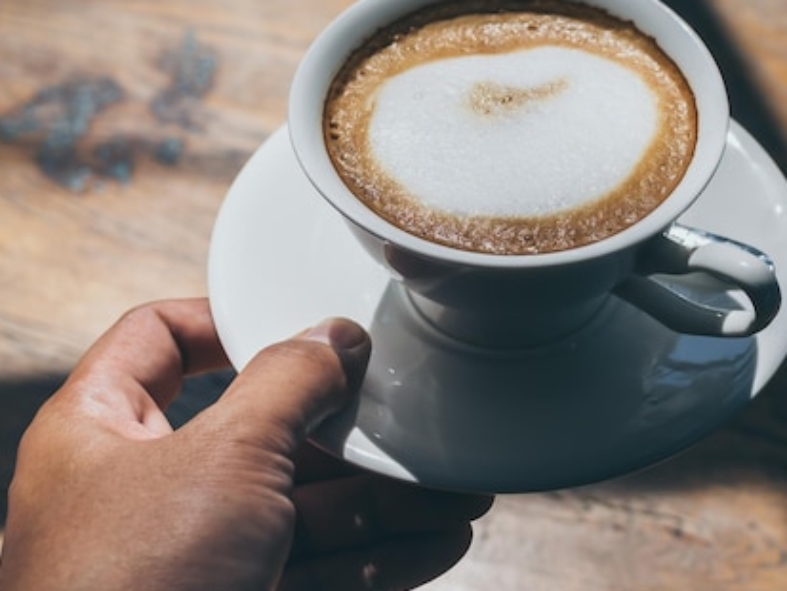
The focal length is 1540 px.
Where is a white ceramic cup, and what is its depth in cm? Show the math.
Pixel: (555, 275)
Opposite edges: (315, 42), (765, 325)
Apparent size = sqrt((765 - 315)^2 + (325 - 42)^2) = 532 px
Actual size ≈ 11.8 cm
Distance = focal length * actual size / apparent size = 1540 * 11.8 / 532 = 34.2 cm
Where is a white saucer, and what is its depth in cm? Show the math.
Pixel: (502, 391)
Opposite edges: (216, 311), (776, 368)
Apparent size = sqrt((776 - 216)^2 + (368 - 311)^2) = 563 px
Actual size ≈ 13.2 cm
Distance = focal length * actual size / apparent size = 1540 * 13.2 / 563 = 36.1 cm
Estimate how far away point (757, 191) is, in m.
0.385
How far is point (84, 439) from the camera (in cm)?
34.9
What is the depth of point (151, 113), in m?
0.446
